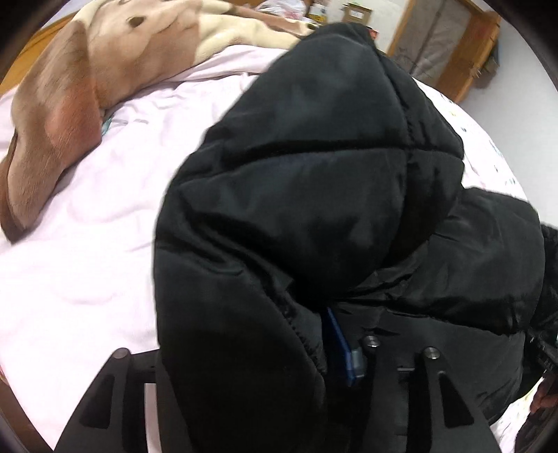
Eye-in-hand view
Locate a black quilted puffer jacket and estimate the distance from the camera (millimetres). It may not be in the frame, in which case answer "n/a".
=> <314, 195>, 78 millimeters
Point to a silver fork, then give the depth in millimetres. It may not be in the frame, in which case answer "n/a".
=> n/a
